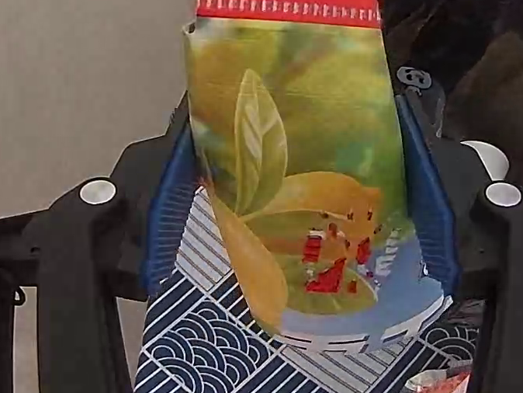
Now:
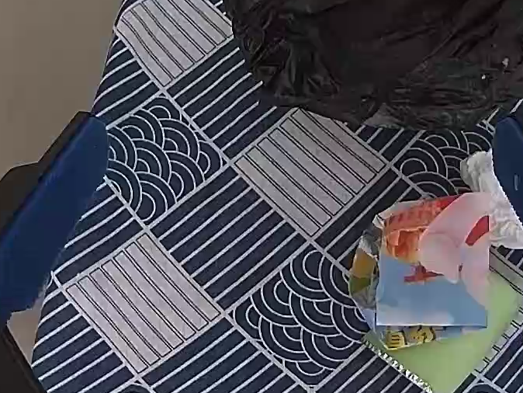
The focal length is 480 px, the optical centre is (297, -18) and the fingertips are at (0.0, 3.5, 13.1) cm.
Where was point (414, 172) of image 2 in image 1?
[438, 339]
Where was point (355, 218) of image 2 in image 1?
[389, 384]
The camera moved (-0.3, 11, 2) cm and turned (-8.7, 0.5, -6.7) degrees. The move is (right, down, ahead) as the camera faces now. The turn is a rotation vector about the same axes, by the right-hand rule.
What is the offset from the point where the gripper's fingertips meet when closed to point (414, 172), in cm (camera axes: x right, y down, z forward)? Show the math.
In image 1: (438, 339)
Lens distortion: too large to triangulate
Estimated depth ≈ 29.8 cm
Right of the camera ≈ 7.9 cm
Down from the camera ≈ 12.7 cm
From the fingertips = (right, down, depth) - fingertips = (7.9, 12.7, 29.8) - (0.0, 3.5, 13.1) = (7.9, 9.2, 16.7) cm
Is that point where the fingertips would close? no
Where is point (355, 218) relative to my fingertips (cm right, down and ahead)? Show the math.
In image 1: (389, 384)
Lens distortion: too large to triangulate
Estimated depth ≈ 27.9 cm
Right of the camera ≈ 3.7 cm
Down from the camera ≈ 15.1 cm
From the fingertips = (right, down, depth) - fingertips = (3.7, 15.1, 27.9) - (0.0, 3.5, 13.1) = (3.7, 11.6, 14.8) cm
Is that point where the fingertips would close? no
